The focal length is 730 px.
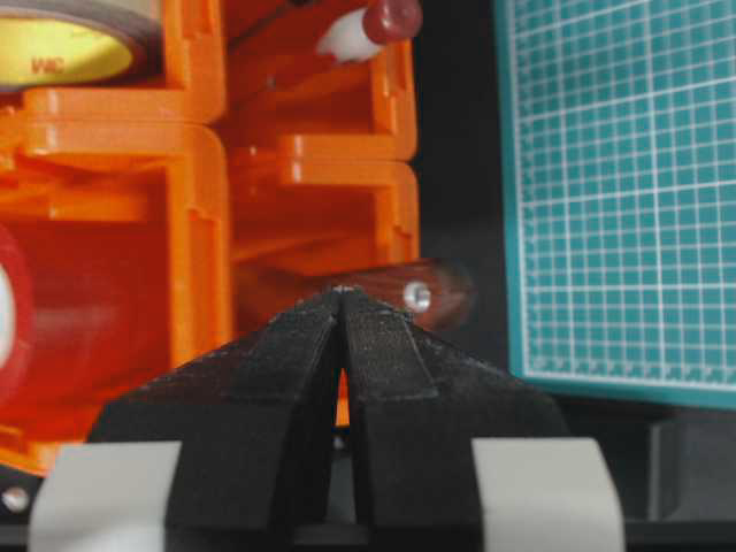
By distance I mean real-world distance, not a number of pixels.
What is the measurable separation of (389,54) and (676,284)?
0.192 metres

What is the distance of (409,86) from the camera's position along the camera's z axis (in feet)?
1.018

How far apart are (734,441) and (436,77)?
0.907 feet

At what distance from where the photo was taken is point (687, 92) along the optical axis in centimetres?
37.1

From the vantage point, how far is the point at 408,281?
258 mm

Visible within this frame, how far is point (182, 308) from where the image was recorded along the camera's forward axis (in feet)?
0.746

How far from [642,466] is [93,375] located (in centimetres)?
26.9

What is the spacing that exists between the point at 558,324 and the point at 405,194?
0.164 metres

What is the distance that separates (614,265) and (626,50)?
0.381 ft

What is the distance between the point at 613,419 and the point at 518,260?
10.8cm

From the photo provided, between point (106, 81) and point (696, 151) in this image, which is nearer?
point (106, 81)

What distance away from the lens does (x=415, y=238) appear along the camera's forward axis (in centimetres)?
30.7

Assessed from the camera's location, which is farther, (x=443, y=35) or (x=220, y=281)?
(x=443, y=35)

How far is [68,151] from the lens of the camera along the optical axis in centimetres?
21.2

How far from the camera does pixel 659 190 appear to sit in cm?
38.1

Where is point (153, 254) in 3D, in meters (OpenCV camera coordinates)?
(-0.071, -0.006, 0.259)

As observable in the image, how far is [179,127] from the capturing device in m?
0.224

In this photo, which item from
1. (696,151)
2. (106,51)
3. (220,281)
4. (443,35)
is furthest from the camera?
(443,35)

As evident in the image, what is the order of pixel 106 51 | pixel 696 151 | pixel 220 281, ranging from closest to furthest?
pixel 220 281 < pixel 106 51 < pixel 696 151

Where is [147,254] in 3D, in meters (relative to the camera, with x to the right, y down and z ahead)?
(-0.072, -0.006, 0.256)

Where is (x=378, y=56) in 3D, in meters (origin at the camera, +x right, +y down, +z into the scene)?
(0.010, -0.089, 0.304)

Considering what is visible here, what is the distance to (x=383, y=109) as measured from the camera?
304 millimetres

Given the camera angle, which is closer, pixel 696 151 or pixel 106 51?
pixel 106 51
